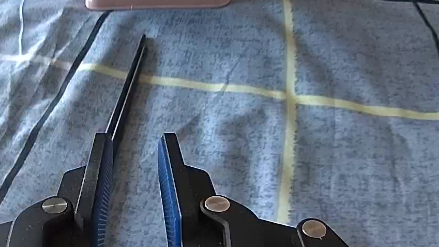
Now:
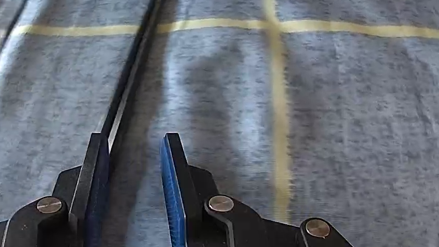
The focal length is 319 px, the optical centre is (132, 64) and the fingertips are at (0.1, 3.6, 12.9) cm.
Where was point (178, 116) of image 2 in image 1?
[214, 157]
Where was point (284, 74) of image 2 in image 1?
[294, 135]
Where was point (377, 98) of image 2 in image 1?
[360, 160]
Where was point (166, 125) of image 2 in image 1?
[205, 160]
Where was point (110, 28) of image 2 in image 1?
[164, 79]
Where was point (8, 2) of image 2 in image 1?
[73, 38]
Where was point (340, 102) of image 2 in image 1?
[332, 160]
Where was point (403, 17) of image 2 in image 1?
[392, 100]
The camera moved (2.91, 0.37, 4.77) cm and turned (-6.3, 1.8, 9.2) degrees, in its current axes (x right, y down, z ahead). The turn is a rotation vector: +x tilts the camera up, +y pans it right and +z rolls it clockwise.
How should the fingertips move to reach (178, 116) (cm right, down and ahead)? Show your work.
In image 1: (214, 157)
Lens distortion: too large to triangulate
Depth by eye ≈ 14.1 cm
Right of the camera = (x - centre x) · depth / focal length = (178 - 132) · 14.1 / 319 = 2.0 cm
Down from the camera = (y - centre y) · depth / focal length = (116 - 64) · 14.1 / 319 = 2.3 cm
Offset = (right, down, depth) - fingertips = (2.0, 2.3, 14.1) - (0.1, 3.6, 12.9) = (1.9, -1.3, 1.2) cm
Between the fingers? maybe
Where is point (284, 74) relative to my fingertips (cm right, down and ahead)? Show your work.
In image 1: (294, 135)
Lens distortion: too large to triangulate
Depth by eye ≈ 13.7 cm
Right of the camera ≈ 7.1 cm
Down from the camera ≈ 0.5 cm
Offset = (right, down, depth) - fingertips = (7.1, 0.5, 13.7) - (0.1, 3.6, 12.9) = (7.0, -3.1, 0.8) cm
Between the fingers? no
